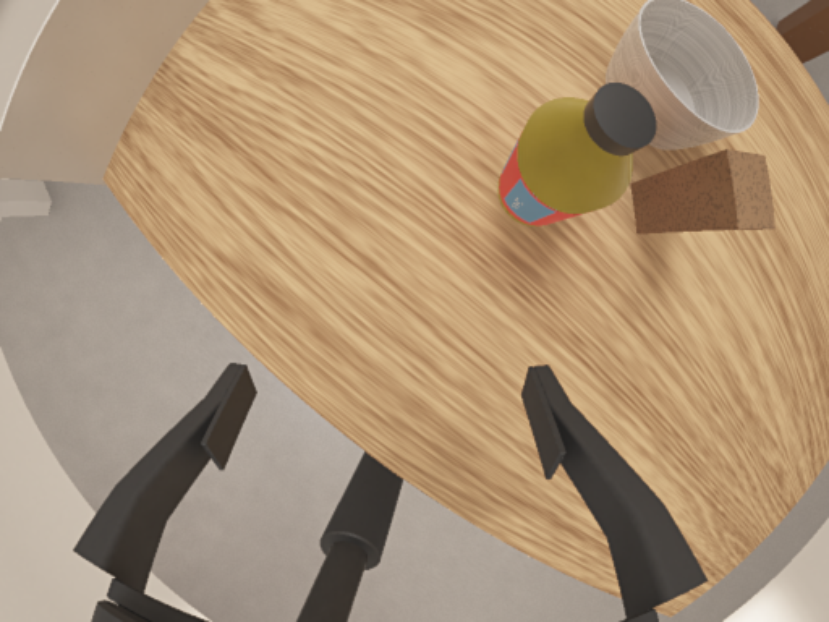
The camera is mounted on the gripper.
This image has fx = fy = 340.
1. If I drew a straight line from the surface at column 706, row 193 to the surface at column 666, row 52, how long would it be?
22.5 centimetres
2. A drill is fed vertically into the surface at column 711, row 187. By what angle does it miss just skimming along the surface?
0 degrees
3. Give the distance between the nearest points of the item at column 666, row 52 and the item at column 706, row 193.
3.1 centimetres
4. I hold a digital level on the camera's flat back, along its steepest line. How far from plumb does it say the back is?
77 degrees
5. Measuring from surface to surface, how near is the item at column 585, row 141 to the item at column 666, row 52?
9.0 centimetres
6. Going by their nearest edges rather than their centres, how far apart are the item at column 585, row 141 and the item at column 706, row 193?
7.2 centimetres
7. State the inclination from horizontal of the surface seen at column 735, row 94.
88 degrees
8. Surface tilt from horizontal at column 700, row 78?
83 degrees
